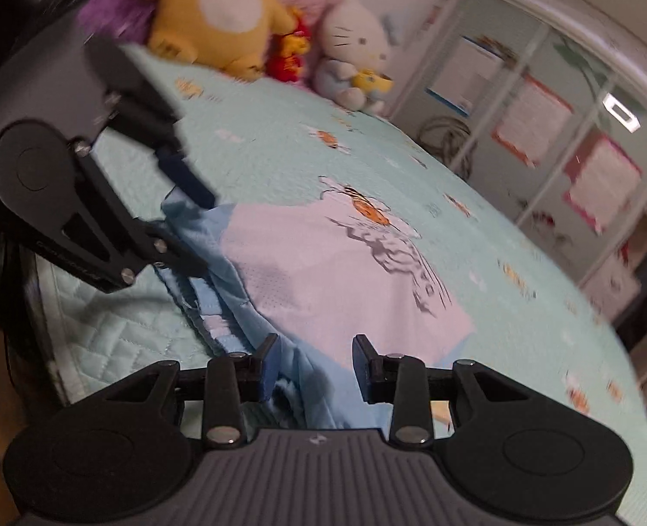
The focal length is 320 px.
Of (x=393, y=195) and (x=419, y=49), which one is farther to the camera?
(x=419, y=49)

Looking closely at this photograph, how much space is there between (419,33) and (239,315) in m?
2.52

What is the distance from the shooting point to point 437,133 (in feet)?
7.37

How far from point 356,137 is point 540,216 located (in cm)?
171.1

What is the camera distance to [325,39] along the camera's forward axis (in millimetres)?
1170

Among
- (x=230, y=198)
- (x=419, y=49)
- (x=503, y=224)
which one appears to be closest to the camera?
(x=230, y=198)

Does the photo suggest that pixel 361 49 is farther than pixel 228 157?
Yes

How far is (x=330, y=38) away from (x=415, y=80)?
54.64 inches

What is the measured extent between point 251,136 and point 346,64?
3.291ft

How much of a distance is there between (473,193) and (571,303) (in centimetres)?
63.0

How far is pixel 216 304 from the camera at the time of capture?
0.20 metres

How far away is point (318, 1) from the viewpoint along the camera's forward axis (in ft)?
3.62

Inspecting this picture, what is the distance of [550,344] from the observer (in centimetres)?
51.1

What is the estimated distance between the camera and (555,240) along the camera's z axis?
1.84 meters

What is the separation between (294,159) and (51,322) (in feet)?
1.52

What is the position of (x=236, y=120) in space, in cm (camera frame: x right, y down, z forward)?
(-16.3, -26.9, 55.3)

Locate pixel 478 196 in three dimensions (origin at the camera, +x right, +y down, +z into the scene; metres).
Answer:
(0.688, -0.296, 1.299)

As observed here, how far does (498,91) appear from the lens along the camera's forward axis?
1.88m

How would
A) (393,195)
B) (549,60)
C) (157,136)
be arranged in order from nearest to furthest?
(157,136) < (393,195) < (549,60)

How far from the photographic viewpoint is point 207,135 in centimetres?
44.3

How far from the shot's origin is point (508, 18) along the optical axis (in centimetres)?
162.9

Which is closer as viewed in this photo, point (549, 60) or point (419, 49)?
point (549, 60)

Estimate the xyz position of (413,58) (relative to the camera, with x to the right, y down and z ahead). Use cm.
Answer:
(69.3, -157.8, 207.3)
